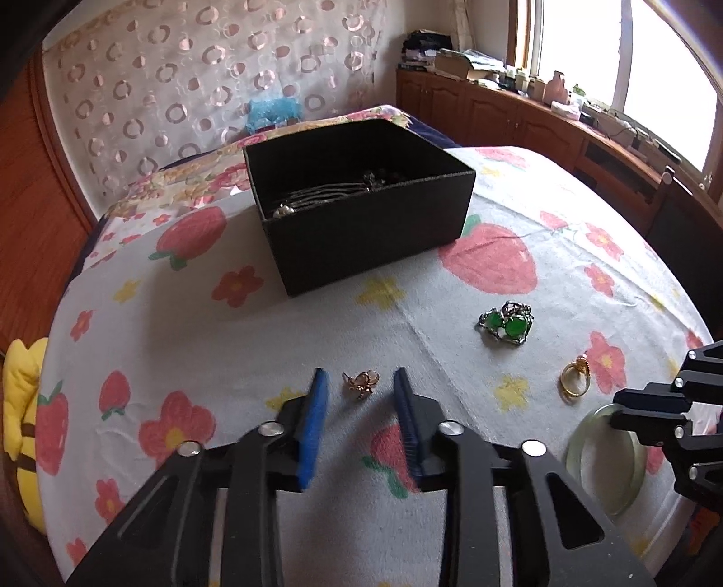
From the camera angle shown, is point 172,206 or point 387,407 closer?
point 387,407

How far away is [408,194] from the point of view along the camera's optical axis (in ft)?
0.452

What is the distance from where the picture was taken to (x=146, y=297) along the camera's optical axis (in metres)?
0.168

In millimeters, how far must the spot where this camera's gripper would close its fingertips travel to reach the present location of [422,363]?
32

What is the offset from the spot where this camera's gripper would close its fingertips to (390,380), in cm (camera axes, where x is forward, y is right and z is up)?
(0.0, 1.5, -0.1)

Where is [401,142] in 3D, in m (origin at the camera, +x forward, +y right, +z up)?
(0.199, 0.034, 0.136)

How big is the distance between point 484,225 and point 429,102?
1.888 m

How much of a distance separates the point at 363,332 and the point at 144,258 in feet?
0.707

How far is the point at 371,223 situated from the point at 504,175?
222 mm

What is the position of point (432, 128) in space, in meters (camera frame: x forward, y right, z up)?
(1.049, 0.324, 0.813)

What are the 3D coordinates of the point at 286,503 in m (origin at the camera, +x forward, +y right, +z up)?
(0.096, -0.033, -0.085)

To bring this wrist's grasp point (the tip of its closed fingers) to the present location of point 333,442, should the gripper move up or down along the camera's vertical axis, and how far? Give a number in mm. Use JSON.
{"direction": "down", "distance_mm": 26}

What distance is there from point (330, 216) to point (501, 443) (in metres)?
0.137

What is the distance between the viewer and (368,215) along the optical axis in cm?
13.9

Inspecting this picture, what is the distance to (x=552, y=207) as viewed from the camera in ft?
0.738

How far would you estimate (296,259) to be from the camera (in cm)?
14.1

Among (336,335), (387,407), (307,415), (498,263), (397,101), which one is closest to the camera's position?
(307,415)

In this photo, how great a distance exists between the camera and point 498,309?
0.153m

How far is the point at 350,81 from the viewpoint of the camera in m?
1.502

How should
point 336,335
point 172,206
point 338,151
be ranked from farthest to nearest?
point 172,206 > point 338,151 > point 336,335

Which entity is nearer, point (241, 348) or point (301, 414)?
point (301, 414)

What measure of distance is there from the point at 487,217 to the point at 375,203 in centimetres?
12.5

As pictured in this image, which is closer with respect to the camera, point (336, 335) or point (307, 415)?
point (307, 415)

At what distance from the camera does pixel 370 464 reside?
107mm

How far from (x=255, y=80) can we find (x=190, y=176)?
1027 mm

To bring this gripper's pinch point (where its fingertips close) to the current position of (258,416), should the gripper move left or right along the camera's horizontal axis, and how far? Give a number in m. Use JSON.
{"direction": "left", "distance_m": 0.049}

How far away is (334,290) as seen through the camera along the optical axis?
0.542ft
